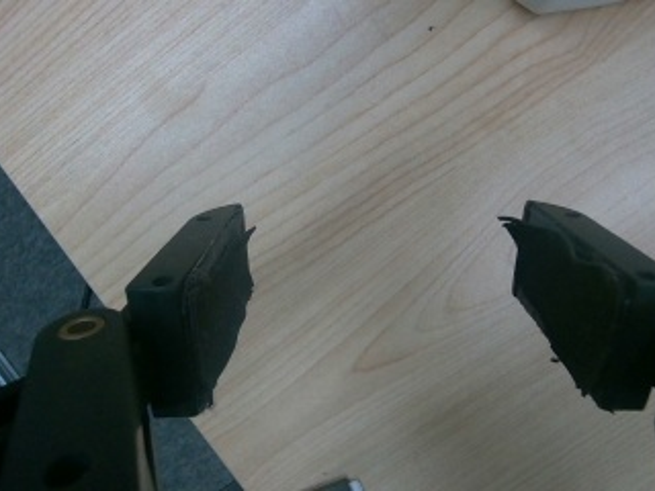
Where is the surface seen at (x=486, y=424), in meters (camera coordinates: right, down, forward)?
(0.066, 0.075, 0.181)

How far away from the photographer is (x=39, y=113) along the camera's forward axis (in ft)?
0.607

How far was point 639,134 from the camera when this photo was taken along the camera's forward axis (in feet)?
0.542

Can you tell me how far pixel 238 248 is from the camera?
103mm

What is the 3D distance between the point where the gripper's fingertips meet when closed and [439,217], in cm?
7.6

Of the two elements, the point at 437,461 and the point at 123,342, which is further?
the point at 437,461

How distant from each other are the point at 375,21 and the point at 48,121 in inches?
5.39

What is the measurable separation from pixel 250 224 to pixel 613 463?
18.0cm

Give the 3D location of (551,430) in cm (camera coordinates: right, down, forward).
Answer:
(9.3, 7.7, 17.8)

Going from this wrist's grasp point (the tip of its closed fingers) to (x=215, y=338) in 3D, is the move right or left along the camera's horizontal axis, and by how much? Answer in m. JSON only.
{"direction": "left", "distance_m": 0.033}

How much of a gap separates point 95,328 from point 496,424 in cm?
16.3

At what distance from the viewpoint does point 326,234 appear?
179 mm

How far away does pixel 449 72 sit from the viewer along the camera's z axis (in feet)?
0.557

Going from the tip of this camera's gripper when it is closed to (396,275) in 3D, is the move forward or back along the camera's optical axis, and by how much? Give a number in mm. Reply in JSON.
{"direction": "forward", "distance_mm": 71}

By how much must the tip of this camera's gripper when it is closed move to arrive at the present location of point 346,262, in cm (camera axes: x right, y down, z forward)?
(-0.3, 1.2, 7.2)

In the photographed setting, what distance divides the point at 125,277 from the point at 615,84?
21.0 cm

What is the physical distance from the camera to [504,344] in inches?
6.97

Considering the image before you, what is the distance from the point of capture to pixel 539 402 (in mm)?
178

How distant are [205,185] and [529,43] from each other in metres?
0.138

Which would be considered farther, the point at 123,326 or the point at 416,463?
the point at 416,463

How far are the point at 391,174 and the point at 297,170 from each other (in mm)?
37

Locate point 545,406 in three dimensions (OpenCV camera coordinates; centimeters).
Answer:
(9.0, 6.6, 17.8)

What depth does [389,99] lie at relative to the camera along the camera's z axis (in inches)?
6.80

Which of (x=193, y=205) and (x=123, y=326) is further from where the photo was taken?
(x=193, y=205)

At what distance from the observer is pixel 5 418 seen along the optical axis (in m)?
0.066
